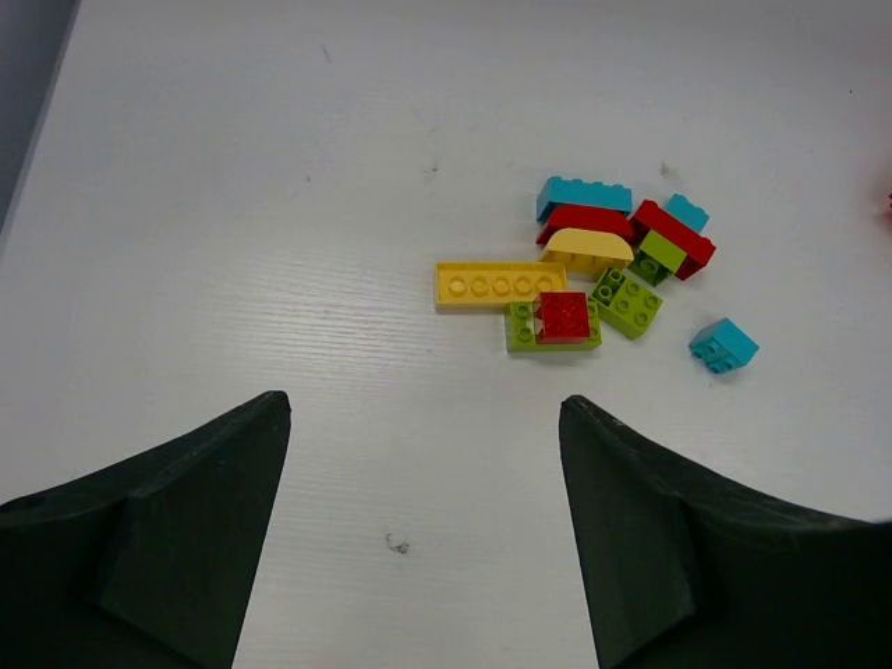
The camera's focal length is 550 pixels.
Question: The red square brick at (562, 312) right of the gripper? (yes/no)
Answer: Yes.

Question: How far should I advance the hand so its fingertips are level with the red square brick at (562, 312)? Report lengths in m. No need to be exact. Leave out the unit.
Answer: 0.16

